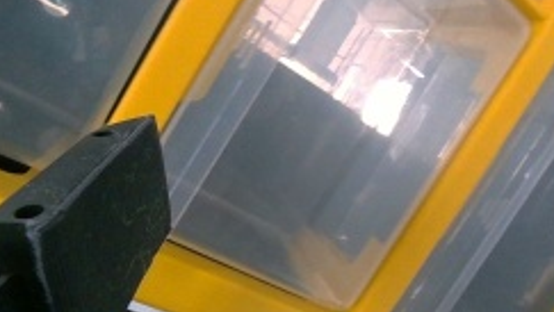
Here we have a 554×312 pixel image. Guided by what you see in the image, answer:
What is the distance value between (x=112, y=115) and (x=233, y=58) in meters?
0.035

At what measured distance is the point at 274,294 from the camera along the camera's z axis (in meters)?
0.151

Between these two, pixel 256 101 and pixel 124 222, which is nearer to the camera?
pixel 124 222

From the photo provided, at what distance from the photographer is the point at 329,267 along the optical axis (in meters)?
0.157

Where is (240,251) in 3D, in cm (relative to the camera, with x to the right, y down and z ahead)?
(-1.1, 2.9, 14.8)

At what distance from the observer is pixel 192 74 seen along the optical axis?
0.129 meters

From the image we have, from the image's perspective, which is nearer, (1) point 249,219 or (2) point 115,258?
(2) point 115,258

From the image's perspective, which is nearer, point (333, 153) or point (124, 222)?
point (124, 222)

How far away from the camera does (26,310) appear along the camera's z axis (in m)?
0.071

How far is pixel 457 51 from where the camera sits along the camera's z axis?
15.2 cm

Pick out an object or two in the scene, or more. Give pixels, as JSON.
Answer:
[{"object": "clear drawer", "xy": [352, 128]}]

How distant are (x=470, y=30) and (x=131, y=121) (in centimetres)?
10.9

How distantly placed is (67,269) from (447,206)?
0.401 ft

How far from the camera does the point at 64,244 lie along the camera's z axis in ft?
0.235

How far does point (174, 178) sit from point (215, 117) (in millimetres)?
20

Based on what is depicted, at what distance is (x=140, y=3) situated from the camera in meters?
0.131

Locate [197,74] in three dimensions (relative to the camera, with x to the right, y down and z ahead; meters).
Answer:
(-0.020, -0.021, 0.129)

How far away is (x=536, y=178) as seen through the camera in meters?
0.158
